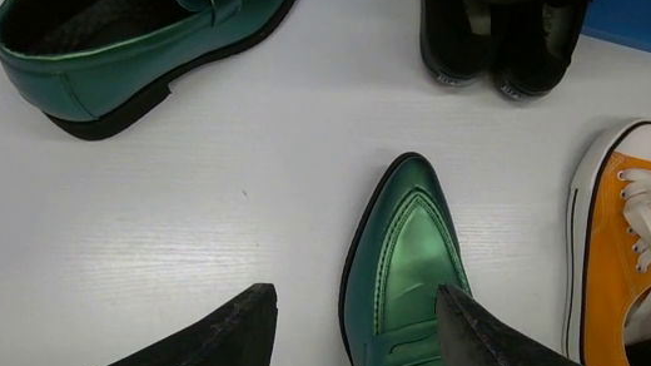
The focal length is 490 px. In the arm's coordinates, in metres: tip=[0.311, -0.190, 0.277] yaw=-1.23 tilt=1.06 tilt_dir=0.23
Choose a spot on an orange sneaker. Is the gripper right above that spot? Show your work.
Orange sneaker: at (627, 276)
Where the gripper would land: (304, 309)
Error right in the picture ≈ 0.256 m
Error up in the picture ≈ 0.026 m
Picture right, in the arm's axes = (cos(yaw), sin(yaw)) = (cos(-1.23), sin(-1.23)) = (0.334, -0.942)
Picture up, in the arm's axes = (-sin(yaw), cos(yaw)) = (0.942, 0.334)
Move = error right * picture right + error up * picture up = 0.256 * (0.334, -0.942) + 0.026 * (0.942, 0.334) = (0.110, -0.232) m
New position = tip + move = (0.311, -0.190) + (0.110, -0.232) = (0.421, -0.422) m
Distance to move = sqrt(0.110^2 + (-0.232)^2) = 0.257 m
Lined up (within 0.02 m)? 0.257 >= 0.02, so no
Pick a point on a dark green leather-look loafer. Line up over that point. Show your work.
Dark green leather-look loafer: at (135, 8)
Where the gripper would land: (304, 309)
Error right in the picture ≈ -0.133 m
Error up in the picture ≈ 0.222 m
Picture right, in the arm's axes = (cos(yaw), sin(yaw)) = (cos(-1.23), sin(-1.23)) = (0.334, -0.942)
Picture up, in the arm's axes = (-sin(yaw), cos(yaw)) = (0.942, 0.334)
Move = error right * picture right + error up * picture up = -0.133 * (0.334, -0.942) + 0.222 * (0.942, 0.334) = (0.165, 0.199) m
New position = tip + move = (0.311, -0.190) + (0.165, 0.199) = (0.476, 0.009) m
Distance to move = sqrt(0.165^2 + 0.199^2) = 0.259 m
Lined up before moving (within 0.02 m)? 0.259 >= 0.02, so no
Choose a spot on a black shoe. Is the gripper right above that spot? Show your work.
Black shoe: at (543, 29)
Where the gripper would land: (304, 309)
Error right in the picture ≈ 0.181 m
Error up in the picture ≈ 0.221 m
Picture right, in the arm's axes = (cos(yaw), sin(yaw)) = (cos(-1.23), sin(-1.23)) = (0.334, -0.942)
Picture up, in the arm's axes = (-sin(yaw), cos(yaw)) = (0.942, 0.334)
Move = error right * picture right + error up * picture up = 0.181 * (0.334, -0.942) + 0.221 * (0.942, 0.334) = (0.269, -0.097) m
New position = tip + move = (0.311, -0.190) + (0.269, -0.097) = (0.580, -0.287) m
Distance to move = sqrt(0.269^2 + (-0.097)^2) = 0.286 m
Lined up (within 0.02 m)? 0.286 >= 0.02, so no
